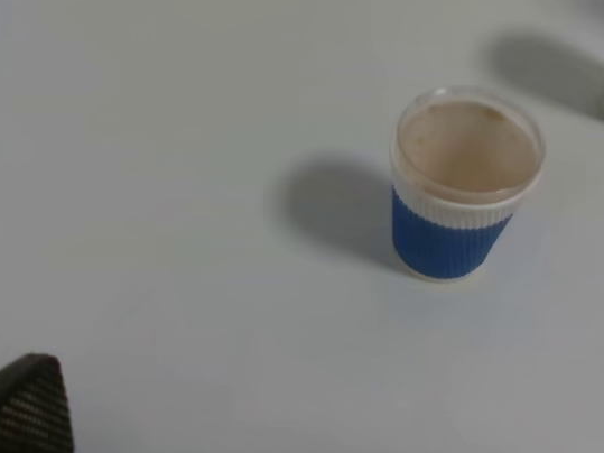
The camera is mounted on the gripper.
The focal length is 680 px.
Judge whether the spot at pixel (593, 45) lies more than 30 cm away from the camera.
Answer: yes
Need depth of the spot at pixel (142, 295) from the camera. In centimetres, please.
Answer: approx. 40.0 cm
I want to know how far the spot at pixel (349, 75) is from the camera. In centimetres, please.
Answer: approx. 52.1 cm
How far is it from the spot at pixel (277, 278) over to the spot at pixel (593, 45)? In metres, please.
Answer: approx. 0.321 m
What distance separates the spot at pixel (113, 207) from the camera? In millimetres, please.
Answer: approx. 443 mm
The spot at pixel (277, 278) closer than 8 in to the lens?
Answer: no
